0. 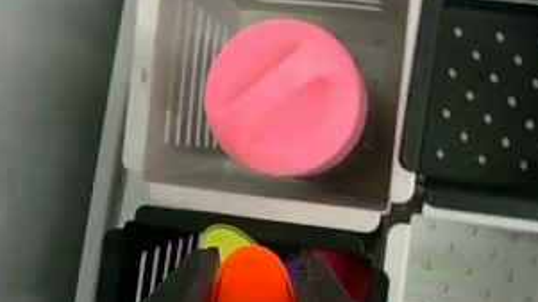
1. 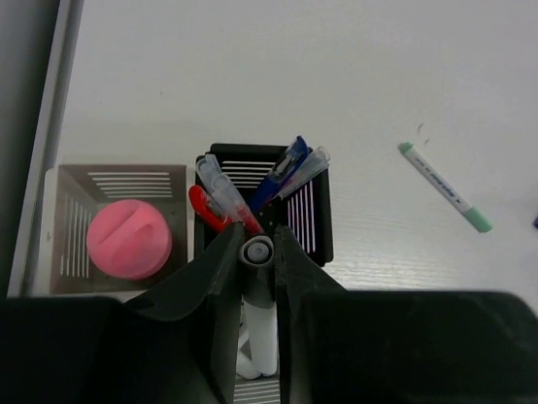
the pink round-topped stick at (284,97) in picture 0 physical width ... 4.2 centimeters.
